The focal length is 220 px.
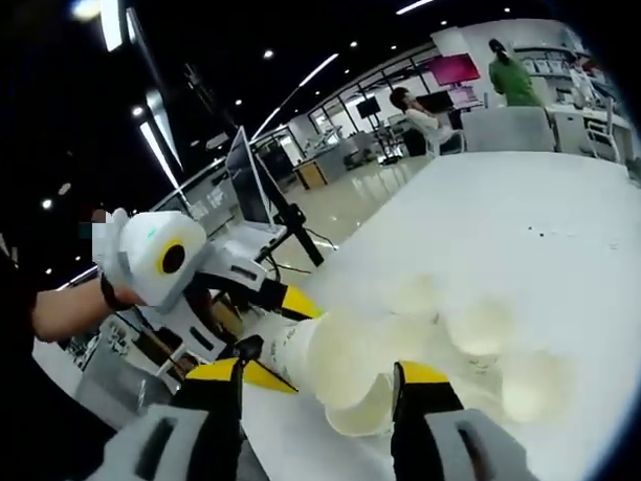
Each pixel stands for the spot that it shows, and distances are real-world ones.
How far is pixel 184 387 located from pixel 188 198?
554.9 centimetres

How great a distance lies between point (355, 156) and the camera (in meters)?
4.528

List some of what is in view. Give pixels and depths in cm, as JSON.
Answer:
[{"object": "stand", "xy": [291, 215], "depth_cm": 60.9}]

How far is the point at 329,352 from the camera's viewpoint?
12.7 cm

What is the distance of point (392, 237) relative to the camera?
20.92 inches

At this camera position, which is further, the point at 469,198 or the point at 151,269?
the point at 469,198

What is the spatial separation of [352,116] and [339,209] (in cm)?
285.0

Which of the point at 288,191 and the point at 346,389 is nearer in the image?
the point at 346,389

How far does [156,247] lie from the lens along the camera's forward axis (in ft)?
0.417

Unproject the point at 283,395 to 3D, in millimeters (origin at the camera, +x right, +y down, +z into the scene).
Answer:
(-59, 247, 284)

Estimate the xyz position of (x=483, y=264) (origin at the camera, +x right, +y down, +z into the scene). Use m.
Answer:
(0.287, 0.036, 0.307)

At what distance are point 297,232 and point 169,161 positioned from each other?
430.4cm

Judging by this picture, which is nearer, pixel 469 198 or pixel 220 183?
pixel 469 198

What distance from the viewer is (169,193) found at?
14.154ft

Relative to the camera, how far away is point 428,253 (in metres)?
0.410

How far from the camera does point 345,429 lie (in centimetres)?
14.6

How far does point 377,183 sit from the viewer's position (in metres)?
3.215

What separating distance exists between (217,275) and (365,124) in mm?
5039
